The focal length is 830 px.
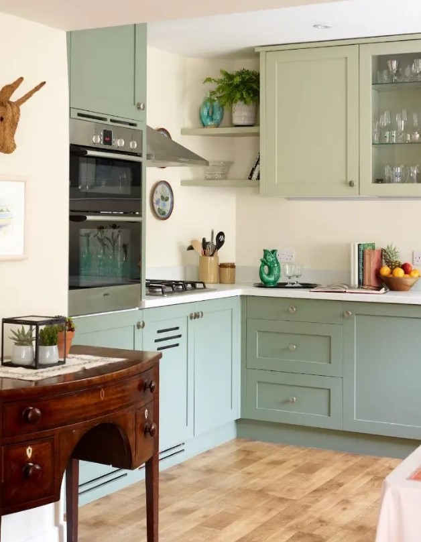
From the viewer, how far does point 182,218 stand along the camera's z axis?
5297 millimetres

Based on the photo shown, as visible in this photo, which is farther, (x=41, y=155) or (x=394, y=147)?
(x=394, y=147)

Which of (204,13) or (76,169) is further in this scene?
(76,169)

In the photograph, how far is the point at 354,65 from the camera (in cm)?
486

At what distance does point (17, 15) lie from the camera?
300 cm

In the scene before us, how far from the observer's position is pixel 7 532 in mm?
3061

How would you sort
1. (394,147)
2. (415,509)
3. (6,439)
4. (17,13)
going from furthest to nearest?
(394,147), (17,13), (6,439), (415,509)

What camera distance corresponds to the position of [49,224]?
10.8 feet

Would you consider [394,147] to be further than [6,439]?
Yes

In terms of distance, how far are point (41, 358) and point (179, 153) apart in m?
1.99

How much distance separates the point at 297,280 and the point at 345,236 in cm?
43

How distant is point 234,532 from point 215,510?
27cm

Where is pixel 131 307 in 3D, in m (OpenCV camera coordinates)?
(-0.39, 0.18, 4.04)

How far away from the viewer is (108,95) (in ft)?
12.7

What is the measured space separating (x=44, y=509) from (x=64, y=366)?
0.70m

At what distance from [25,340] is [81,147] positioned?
1123 mm

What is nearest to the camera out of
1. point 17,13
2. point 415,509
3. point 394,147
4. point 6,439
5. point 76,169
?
point 415,509

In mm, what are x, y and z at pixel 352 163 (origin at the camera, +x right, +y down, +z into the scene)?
(838, -631, 4895)

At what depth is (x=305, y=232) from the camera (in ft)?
17.9

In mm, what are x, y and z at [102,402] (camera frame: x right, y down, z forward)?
(-362, 444, 2799)

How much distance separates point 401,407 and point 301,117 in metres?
1.81

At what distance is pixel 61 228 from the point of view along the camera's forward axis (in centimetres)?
335

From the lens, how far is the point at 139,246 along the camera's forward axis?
4129 millimetres
